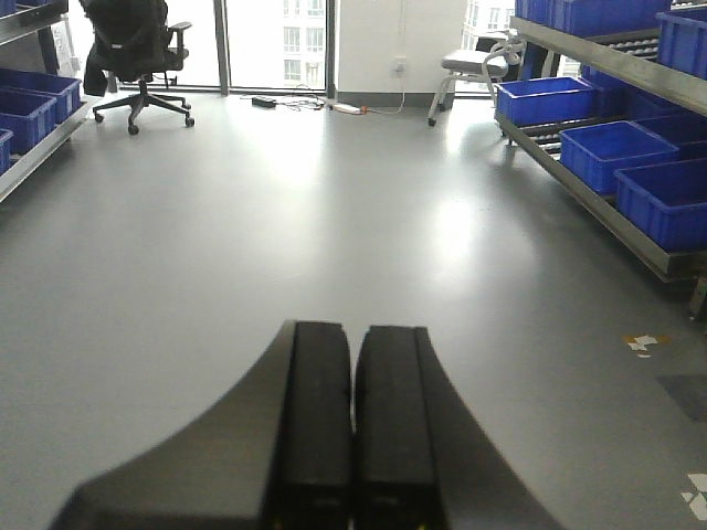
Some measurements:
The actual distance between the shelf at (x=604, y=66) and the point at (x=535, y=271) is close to 0.82 m.
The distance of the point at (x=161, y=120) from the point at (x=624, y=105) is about 2.65 m.
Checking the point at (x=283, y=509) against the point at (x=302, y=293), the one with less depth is the point at (x=283, y=509).
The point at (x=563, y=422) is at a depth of 1.40 m.
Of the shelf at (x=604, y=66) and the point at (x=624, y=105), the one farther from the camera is the point at (x=624, y=105).
